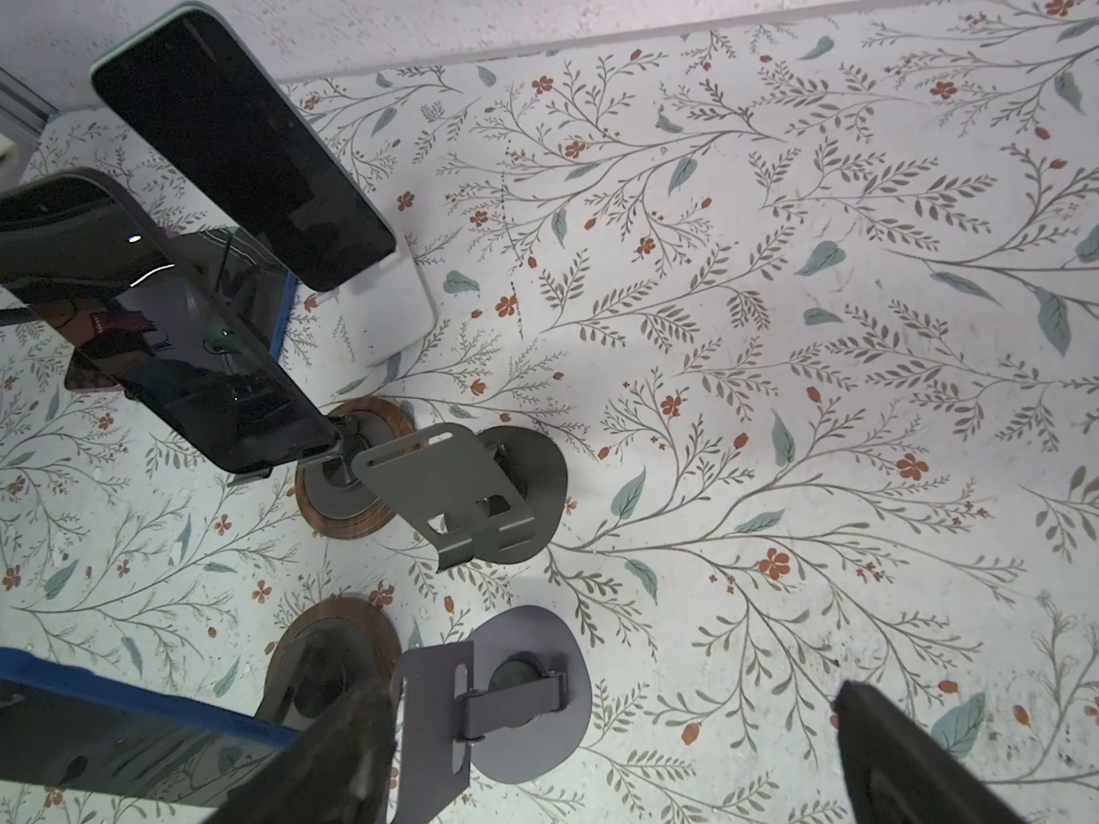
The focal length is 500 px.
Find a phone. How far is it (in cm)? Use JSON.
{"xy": [185, 83], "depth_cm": 24.9}
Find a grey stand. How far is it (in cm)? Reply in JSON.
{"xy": [476, 489], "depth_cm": 24.2}
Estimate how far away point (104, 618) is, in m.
0.358
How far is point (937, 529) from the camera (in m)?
0.263
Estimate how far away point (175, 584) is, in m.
0.353
